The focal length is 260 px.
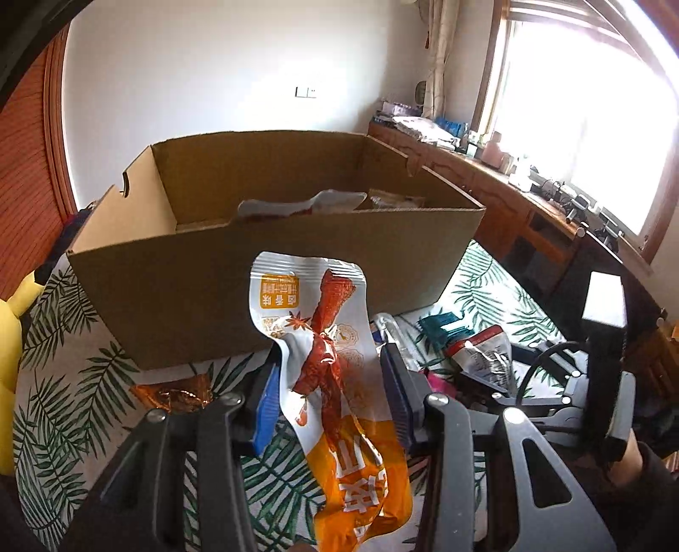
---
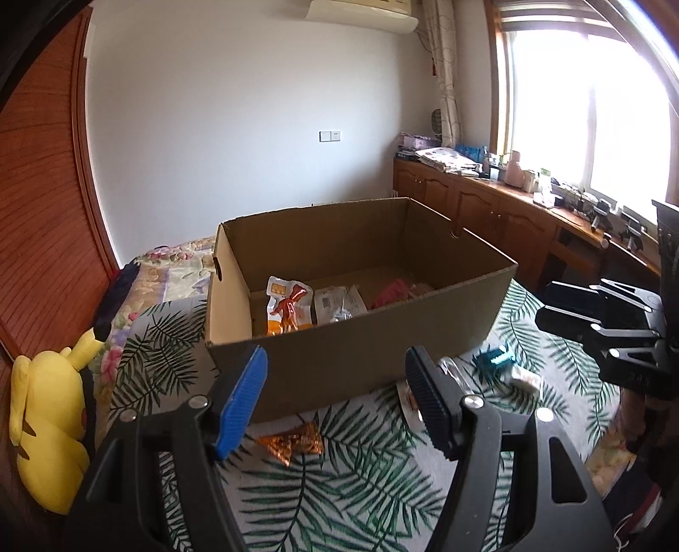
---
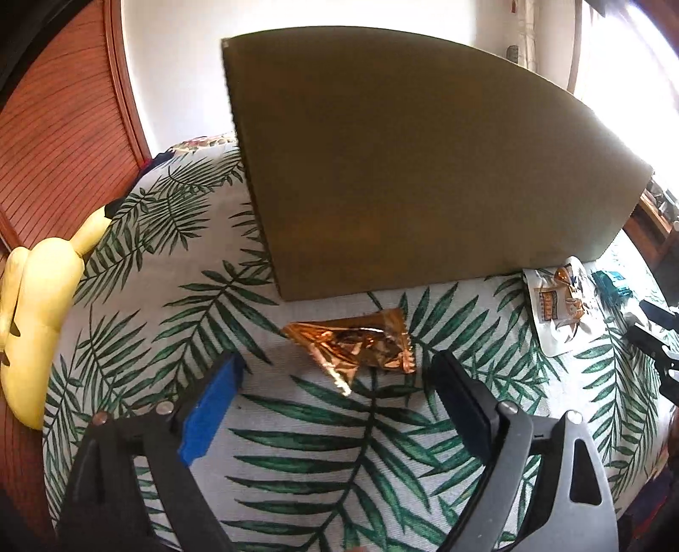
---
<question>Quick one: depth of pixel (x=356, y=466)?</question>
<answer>8.8 cm.</answer>
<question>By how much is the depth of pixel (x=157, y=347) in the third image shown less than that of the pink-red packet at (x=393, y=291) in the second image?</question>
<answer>22.5 cm.</answer>
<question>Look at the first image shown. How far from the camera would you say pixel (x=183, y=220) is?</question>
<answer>31.2 cm.</answer>
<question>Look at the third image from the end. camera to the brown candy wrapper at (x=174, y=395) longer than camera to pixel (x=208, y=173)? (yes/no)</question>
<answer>No.</answer>
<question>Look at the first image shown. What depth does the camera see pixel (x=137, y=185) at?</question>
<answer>18.6 cm.</answer>
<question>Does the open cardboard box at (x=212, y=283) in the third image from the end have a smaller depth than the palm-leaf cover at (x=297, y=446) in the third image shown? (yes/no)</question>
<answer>No.</answer>
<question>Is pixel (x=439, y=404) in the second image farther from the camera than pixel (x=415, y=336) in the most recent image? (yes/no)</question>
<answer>No.</answer>
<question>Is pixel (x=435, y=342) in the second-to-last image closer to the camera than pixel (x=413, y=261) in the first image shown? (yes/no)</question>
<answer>No.</answer>
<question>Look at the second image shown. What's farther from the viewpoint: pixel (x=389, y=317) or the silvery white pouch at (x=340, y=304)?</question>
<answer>The silvery white pouch at (x=340, y=304).</answer>
